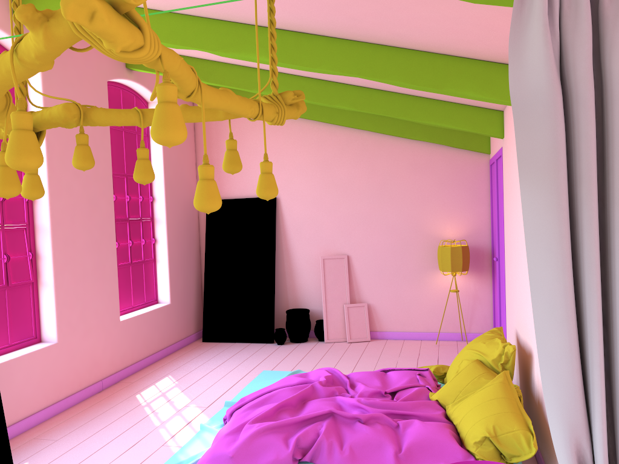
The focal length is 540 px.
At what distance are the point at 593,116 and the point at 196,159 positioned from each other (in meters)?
7.41

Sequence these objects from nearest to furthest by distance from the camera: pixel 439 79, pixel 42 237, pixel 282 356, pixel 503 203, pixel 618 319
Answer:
1. pixel 618 319
2. pixel 439 79
3. pixel 42 237
4. pixel 503 203
5. pixel 282 356

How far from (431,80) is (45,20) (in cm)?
322

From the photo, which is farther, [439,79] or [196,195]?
[439,79]

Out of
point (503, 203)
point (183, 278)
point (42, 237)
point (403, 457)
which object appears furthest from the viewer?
point (183, 278)

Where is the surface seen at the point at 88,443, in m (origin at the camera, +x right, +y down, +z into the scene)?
(-1.92, 1.78, 4.66)

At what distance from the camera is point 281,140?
27.1 feet

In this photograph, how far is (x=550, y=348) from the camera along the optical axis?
6.37 ft

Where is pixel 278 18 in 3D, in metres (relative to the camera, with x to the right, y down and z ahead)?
(-0.24, -1.68, 4.09)

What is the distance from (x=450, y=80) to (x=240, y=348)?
5103 millimetres

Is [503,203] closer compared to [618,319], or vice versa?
[618,319]

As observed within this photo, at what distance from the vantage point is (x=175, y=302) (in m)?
7.83

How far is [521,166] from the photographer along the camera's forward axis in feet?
6.45

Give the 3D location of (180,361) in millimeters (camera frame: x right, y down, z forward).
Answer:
(-1735, 1659, 7205)

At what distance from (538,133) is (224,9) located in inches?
120

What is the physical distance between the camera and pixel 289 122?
8.20 meters

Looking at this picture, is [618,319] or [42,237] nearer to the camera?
[618,319]

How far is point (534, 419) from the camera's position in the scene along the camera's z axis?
420cm

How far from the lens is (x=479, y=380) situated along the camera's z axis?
4.13 meters

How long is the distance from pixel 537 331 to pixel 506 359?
8.04 ft

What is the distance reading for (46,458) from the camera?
14.4 ft

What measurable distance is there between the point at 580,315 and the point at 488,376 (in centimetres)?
243

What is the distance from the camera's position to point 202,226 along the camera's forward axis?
8648 mm
